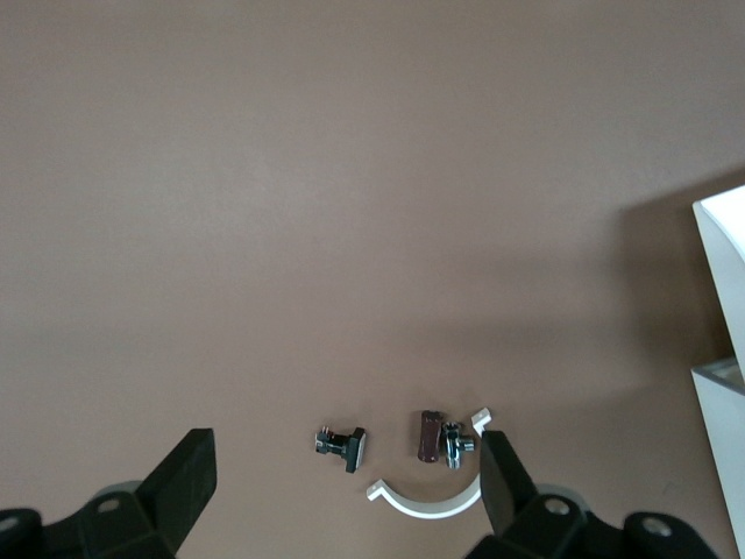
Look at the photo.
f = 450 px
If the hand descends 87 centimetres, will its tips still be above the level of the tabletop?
no
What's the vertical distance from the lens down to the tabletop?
~58.1 centimetres
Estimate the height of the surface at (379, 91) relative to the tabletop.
~0.0 centimetres
